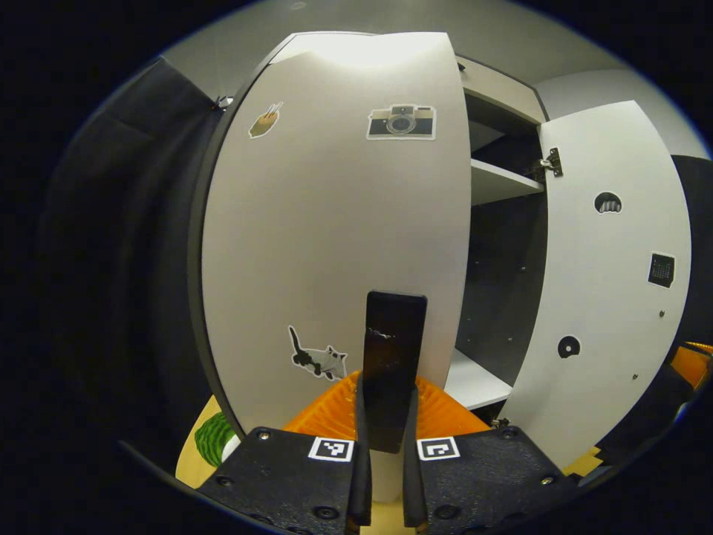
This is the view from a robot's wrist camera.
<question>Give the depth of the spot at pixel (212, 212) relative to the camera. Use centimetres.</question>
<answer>The camera is 20.4 cm from the spot at pixel (212, 212).</answer>
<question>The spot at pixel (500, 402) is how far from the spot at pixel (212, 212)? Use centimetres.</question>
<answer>Roughly 59.4 cm.</answer>
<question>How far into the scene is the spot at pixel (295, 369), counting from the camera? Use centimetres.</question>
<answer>17.5 cm or so.</answer>
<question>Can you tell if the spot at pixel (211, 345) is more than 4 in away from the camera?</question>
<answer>Yes</answer>
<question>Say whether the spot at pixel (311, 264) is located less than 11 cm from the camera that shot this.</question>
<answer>No</answer>
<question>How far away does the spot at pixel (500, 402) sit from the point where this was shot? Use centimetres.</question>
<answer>I'd estimate 34.8 cm.</answer>
